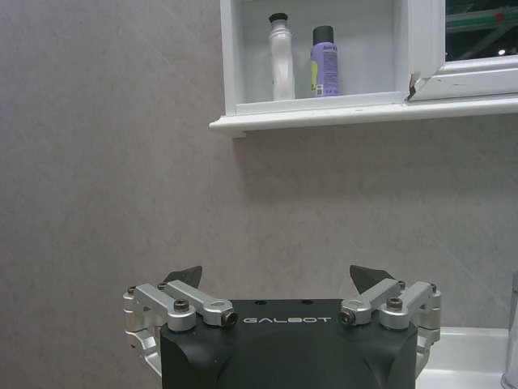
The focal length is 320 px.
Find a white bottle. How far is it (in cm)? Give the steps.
Pixel: (281, 57)
Edges: (271, 57), (292, 56)
Size in pixels = sqrt((292 - 271)^2 + (57 - 56)^2) = 21 px
Actual size ≈ 3.3 cm
Distance from the camera = focal length * actual size / size in pixels = 320 * 3.3 / 21 = 50.3 cm
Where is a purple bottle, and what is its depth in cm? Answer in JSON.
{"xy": [325, 61], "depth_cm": 49.3}
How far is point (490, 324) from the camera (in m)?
0.546
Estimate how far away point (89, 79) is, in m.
0.630
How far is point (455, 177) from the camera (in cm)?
53.3
